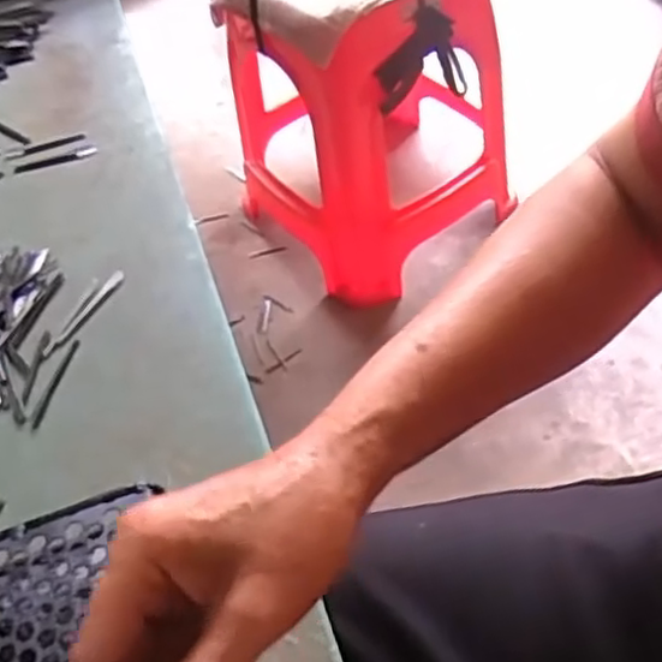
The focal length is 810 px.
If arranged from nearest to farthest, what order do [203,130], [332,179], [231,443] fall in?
[231,443] < [332,179] < [203,130]

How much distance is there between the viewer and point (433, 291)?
4.583ft

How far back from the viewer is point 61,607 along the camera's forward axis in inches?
14.30

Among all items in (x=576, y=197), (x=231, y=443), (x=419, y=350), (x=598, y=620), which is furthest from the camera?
(x=231, y=443)

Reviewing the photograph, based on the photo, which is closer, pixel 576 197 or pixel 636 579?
pixel 576 197

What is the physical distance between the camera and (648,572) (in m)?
0.427

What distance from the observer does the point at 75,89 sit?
0.740 meters

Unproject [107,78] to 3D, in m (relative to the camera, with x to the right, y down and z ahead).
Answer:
(-0.205, -0.232, 0.755)

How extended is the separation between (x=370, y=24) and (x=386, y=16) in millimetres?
25

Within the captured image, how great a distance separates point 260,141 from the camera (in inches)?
59.54

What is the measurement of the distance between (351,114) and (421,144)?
484mm

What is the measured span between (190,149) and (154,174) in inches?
42.77

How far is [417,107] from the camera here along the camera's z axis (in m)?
1.587

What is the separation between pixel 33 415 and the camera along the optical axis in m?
0.519

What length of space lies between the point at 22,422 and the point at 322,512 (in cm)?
30.2

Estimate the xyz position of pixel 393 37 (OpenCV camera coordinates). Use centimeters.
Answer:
(8.4, -39.3, 107.3)

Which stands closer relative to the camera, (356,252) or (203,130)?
(356,252)

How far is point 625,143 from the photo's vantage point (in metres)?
0.370

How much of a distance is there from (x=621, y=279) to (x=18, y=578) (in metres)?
0.315

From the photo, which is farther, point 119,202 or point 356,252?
point 356,252

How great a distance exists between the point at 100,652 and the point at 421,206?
3.560 ft

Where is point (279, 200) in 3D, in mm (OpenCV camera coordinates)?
(-86, -221, 1368)

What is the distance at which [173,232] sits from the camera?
614 millimetres
